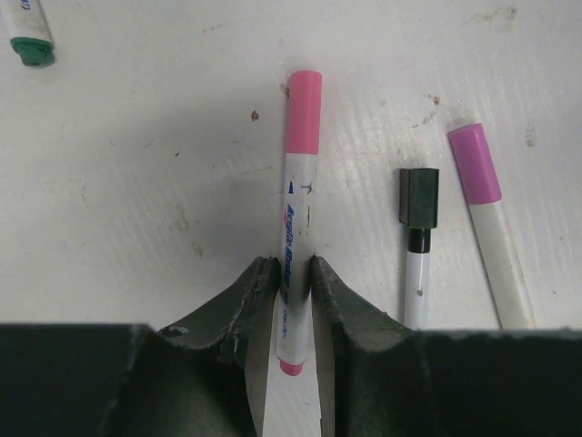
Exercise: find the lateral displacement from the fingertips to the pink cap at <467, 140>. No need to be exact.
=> 0.07 m to the right
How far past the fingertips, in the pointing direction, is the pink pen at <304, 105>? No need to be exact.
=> roughly 0.04 m
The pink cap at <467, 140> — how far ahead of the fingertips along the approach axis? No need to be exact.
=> roughly 0.03 m
